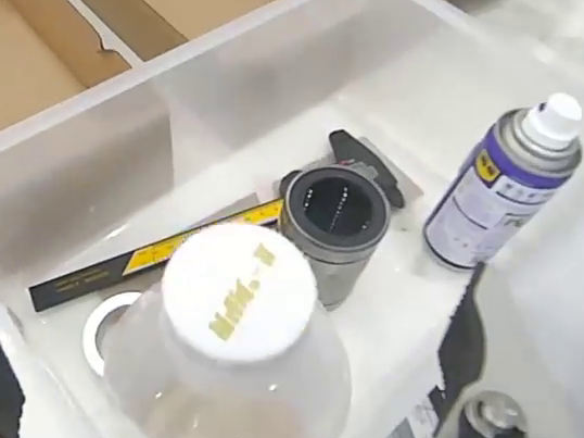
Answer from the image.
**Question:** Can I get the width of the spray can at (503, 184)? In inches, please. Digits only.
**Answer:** 1.8

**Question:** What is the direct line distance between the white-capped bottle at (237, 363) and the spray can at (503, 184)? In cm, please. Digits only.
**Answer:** 21.4

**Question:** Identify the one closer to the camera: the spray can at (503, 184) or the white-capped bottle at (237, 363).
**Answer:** white-capped bottle

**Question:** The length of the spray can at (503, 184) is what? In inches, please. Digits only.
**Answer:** 4.5

